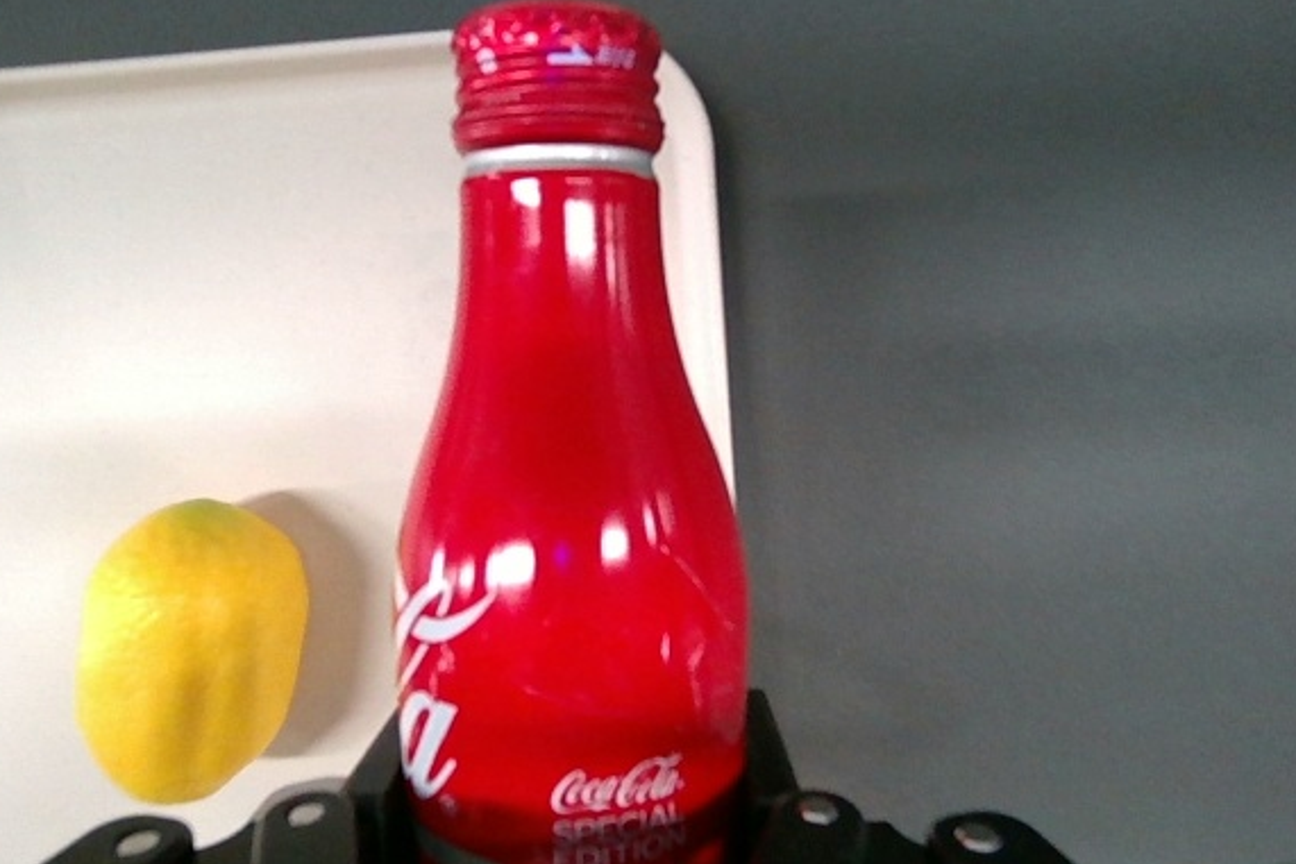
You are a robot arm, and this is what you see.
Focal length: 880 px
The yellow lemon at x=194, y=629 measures 5 cm across.
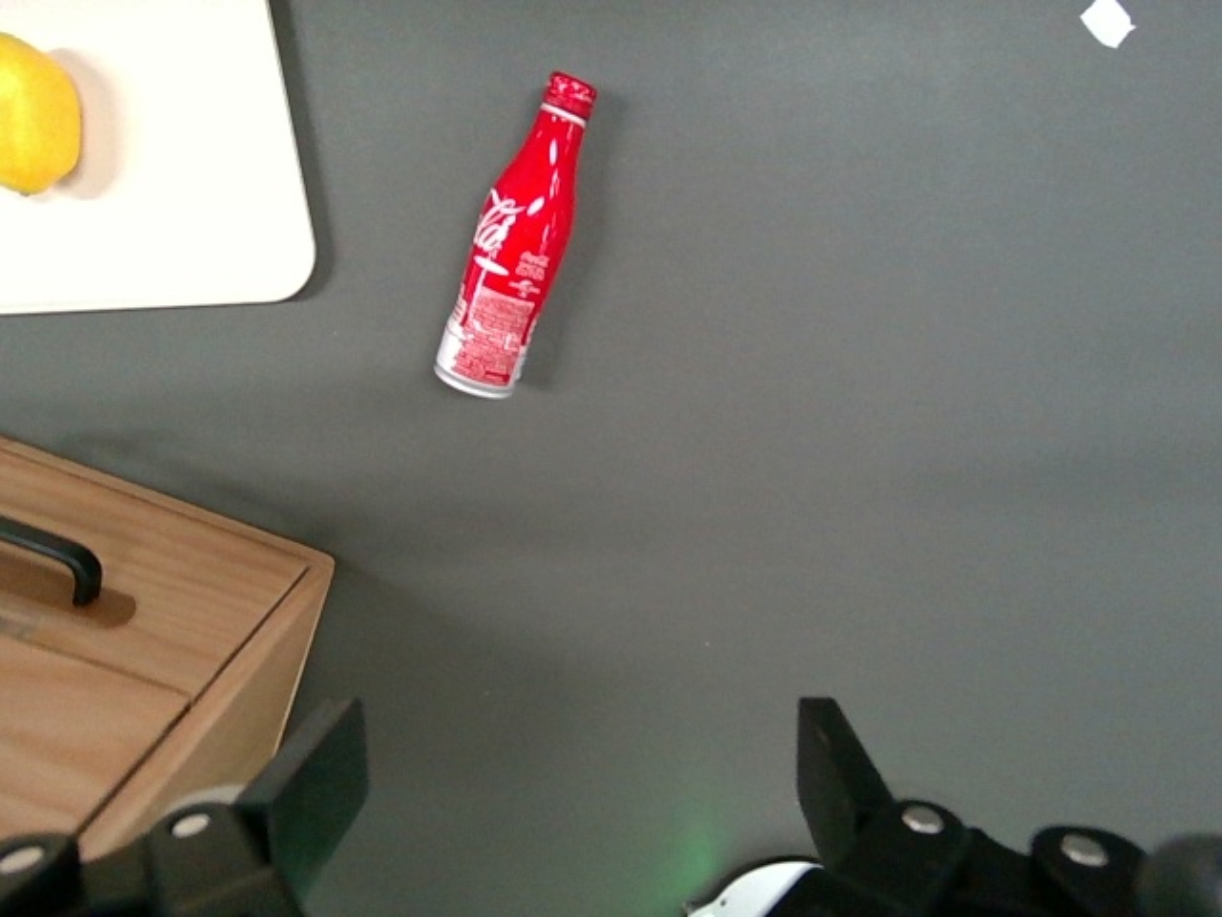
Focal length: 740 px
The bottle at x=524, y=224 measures 5 cm across.
